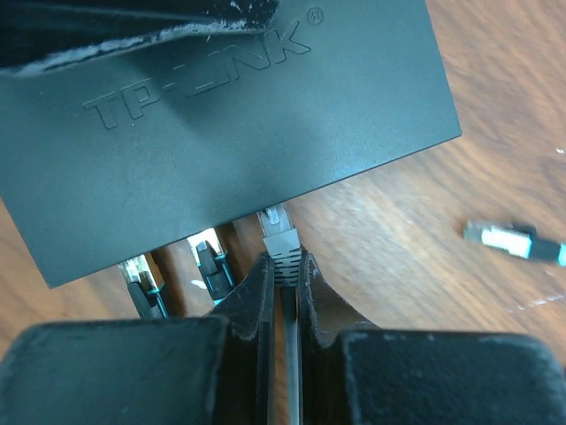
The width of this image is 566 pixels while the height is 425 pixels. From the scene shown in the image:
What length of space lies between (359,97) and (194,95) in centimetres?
5.5

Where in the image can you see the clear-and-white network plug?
[279,232]

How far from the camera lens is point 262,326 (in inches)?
3.32

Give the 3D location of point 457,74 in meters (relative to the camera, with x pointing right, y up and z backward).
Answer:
(0.071, 0.060, -0.145)

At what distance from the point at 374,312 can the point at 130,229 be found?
0.353 ft

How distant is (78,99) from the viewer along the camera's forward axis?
113 millimetres

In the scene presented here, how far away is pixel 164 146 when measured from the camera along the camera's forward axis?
0.385ft

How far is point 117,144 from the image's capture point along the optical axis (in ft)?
0.38

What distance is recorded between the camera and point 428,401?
29mm

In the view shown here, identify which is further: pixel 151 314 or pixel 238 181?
pixel 151 314

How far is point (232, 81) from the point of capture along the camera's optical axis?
0.377ft

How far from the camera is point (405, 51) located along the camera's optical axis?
0.12m

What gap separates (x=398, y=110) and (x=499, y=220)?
77mm

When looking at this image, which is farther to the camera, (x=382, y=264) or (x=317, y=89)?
(x=382, y=264)

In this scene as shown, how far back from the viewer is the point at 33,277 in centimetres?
14.9

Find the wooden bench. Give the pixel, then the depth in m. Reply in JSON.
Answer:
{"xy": [398, 266], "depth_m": 0.155}

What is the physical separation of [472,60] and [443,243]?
7.9 centimetres

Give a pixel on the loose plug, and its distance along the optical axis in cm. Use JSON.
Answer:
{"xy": [508, 242], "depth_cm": 14.4}

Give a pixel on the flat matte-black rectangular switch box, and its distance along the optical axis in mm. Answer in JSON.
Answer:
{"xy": [248, 133], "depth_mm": 117}

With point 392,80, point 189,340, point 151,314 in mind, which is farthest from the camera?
point 151,314

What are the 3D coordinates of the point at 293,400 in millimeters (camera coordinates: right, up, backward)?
(1, -81, -153)
